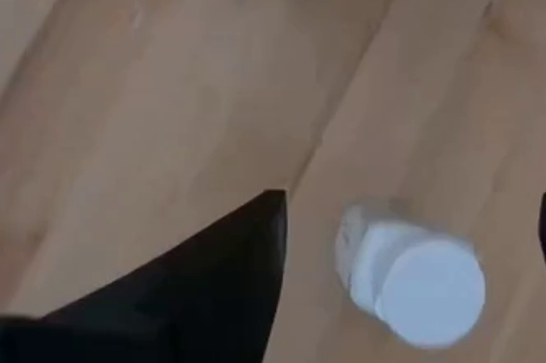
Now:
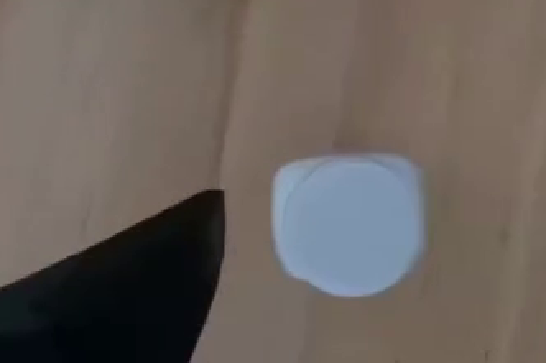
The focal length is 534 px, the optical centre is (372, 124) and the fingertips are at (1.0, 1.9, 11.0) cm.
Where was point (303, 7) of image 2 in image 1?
[398, 86]
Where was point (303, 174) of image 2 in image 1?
[401, 239]
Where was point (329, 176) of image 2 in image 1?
[434, 255]
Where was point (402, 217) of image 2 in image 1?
[471, 295]
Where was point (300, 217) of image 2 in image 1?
[404, 280]
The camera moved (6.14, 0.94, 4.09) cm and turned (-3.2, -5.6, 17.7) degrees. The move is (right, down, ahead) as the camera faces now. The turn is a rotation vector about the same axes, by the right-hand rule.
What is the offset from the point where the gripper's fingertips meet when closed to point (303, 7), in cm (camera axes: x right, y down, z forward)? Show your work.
Same point in image 1: (398, 86)
Lens distortion: small
With the camera's turn undone = (398, 86) rotated by (3.2, 5.6, -17.7) degrees = (433, 42)
Shift in x = 433 − 303 = 130 px
Pixels from centre = 433 − 372 = 61 px
Depth = (focal length × move right − pixels from centre × move ahead) / shift = (534 × 6.14 − 61 × 4.09) / 130 = (3278.76 − 249.49) / 130 = 3029.27 / 130 = 23.3 cm
Right of the camera = (x − centre x) × depth / focal length = (303 − 372) × 23.3 / 534 = -3.0 cm
Down from the camera = (y − centre y) × depth / focal length = (7 − 124) × 23.3 / 534 = -5.1 cm
Offset = (right, down, depth) − fingertips = (-3.0, -5.1, 23.3) − (1.0, 1.9, 11.0) = (-4.0, -7.0, 12.3) cm
Would the fingertips close on that exact spot? no
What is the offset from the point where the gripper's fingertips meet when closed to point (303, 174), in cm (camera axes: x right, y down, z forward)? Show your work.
Same point in image 1: (401, 239)
Lens distortion: small
With the camera's turn undone = (401, 239) rotated by (3.2, 5.6, -17.7) degrees = (482, 188)
Shift in x = 482 − 303 = 179 px
Pixels from centre = 482 − 372 = 110 px
Depth = (focal length × move right − pixels from centre × move ahead) / shift = (534 × 6.14 − 110 × 4.09) / 179 = (3278.76 − 449.9) / 179 = 2828.86 / 179 = 15.8 cm
Right of the camera = (x − centre x) × depth / focal length = (303 − 372) × 15.8 / 534 = -2.0 cm
Down from the camera = (y − centre y) × depth / focal length = (174 − 124) × 15.8 / 534 = 1.5 cm
Offset = (right, down, depth) − fingertips = (-2.0, 1.5, 15.8) − (1.0, 1.9, 11.0) = (-3.0, -0.4, 4.8) cm
Would the fingertips close on that exact spot? no
